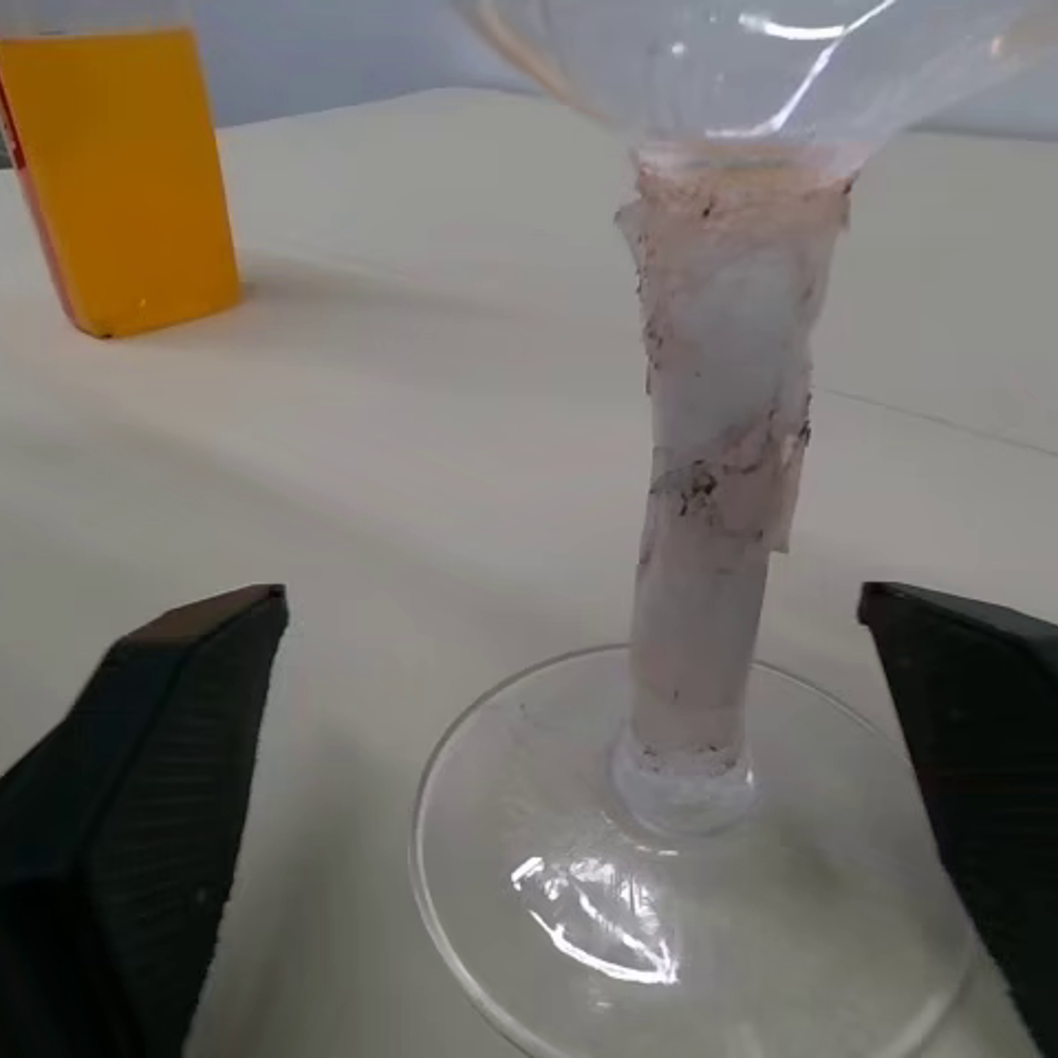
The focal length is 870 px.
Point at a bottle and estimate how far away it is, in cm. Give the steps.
Position in the image: (93, 78)
Endpoints: (20, 174), (210, 127)
Apparent size = sqrt((210 - 20)^2 + (174 - 127)^2) = 196 px
Actual size: about 6.2 cm
Depth = focal length * actual size / apparent size = 870 * 6.2 / 196 = 27.5 cm
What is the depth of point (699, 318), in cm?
7.7
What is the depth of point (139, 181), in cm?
28.5
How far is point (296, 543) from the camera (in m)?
0.197
